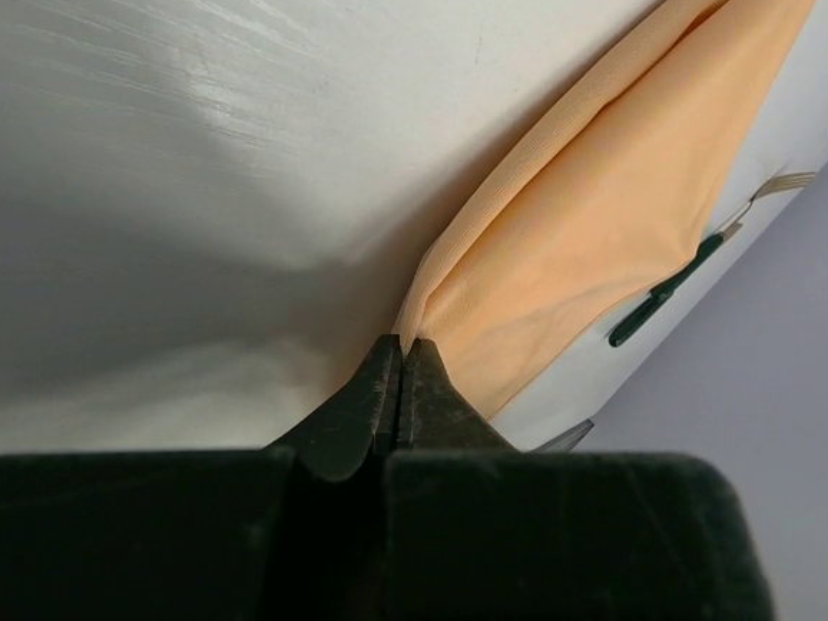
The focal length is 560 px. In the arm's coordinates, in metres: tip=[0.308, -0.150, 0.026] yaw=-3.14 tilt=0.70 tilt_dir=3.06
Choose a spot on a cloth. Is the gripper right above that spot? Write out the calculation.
Cloth: pixel (595, 205)
Where the gripper would land: (366, 302)
Gap right in the image ~ 0.086 m
Gap up in the image ~ -0.008 m (measured in the arm's xy plane; from this camera angle, the point appears above the landing spot)
Image right, in the arm's axes = (cos(yaw), sin(yaw)) = (cos(-3.14), sin(-3.14)) = (-1.000, -0.002)
Image up, in the arm's axes = (-sin(yaw), cos(yaw)) = (0.002, -1.000)
Move = gap right * image right + gap up * image up = 0.086 * (-1.000, -0.002) + (-0.008) * (0.002, -1.000) = (-0.086, 0.008) m
New position = tip + move = (0.308, -0.150) + (-0.086, 0.008) = (0.222, -0.142) m
Distance to move = sqrt((-0.086)**2 + 0.008**2) = 0.086 m
Lined up (within 0.02 m)? 0.086 >= 0.02, so no
